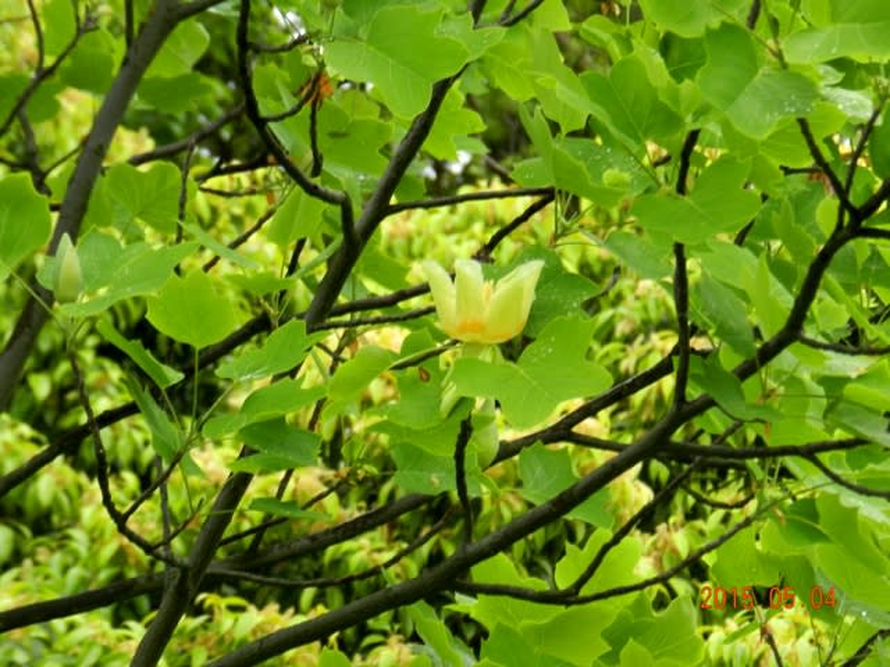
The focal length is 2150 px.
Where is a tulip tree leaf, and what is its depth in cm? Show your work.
Pixel: (537, 373)
Endpoints: (463, 395), (600, 366)
Size in pixels = sqrt((600 - 463)^2 + (395 - 366)^2) = 140 px
Physical size ≈ 7.3 cm
Depth = focal length * physical size / size in pixels = 2150 * 7.3 / 140 = 112.1 cm
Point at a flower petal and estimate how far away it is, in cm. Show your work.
Pixel: (512, 302)
Endpoints: (492, 342), (536, 260)
Size in pixels = sqrt((536 - 492)^2 + (342 - 260)^2) = 93 px
Physical size ≈ 5.0 cm
Depth = focal length * physical size / size in pixels = 2150 * 5.0 / 93 = 115.6 cm
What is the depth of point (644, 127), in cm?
117.9
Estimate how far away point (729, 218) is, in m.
1.174
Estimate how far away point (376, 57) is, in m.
1.233
